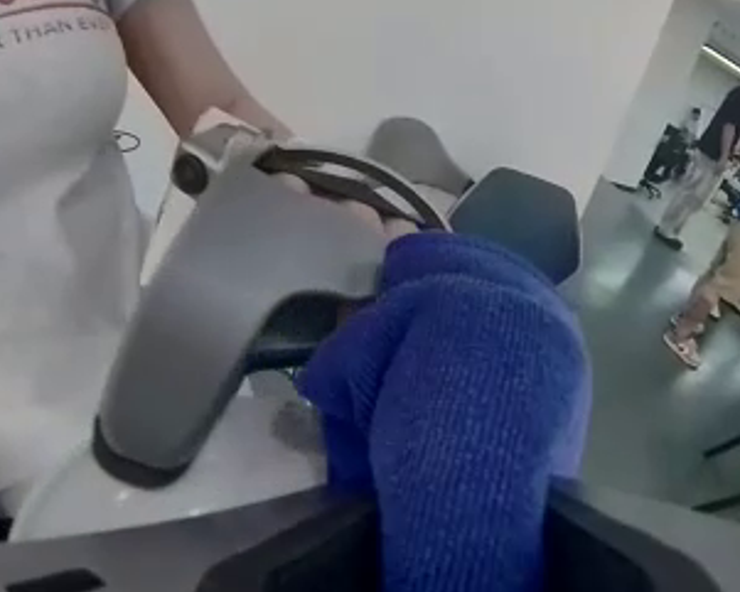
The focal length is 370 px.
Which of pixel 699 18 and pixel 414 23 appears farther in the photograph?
pixel 699 18

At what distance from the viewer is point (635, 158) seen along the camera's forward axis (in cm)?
413.6

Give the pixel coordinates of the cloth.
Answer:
(456, 448)

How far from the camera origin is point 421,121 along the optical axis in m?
1.46

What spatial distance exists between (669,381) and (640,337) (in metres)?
0.36

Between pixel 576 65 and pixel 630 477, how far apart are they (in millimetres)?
1721

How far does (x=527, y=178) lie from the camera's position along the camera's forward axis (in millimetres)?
1049

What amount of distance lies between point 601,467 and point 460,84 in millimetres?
1629

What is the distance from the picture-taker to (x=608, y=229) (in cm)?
292.1

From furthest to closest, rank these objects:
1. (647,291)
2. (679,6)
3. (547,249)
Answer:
(679,6), (647,291), (547,249)

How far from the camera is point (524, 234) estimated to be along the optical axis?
1.08 m

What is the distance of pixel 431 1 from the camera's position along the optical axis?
113.1 cm

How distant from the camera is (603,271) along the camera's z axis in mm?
2332

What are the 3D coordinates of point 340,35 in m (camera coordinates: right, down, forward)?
(-0.149, -0.955, 1.230)

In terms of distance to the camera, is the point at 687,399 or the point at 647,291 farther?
the point at 647,291

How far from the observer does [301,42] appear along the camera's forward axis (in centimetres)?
124.5

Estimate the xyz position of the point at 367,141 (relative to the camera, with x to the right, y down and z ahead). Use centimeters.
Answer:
(-2.8, -65.5, 152.5)

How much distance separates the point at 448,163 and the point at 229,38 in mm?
987
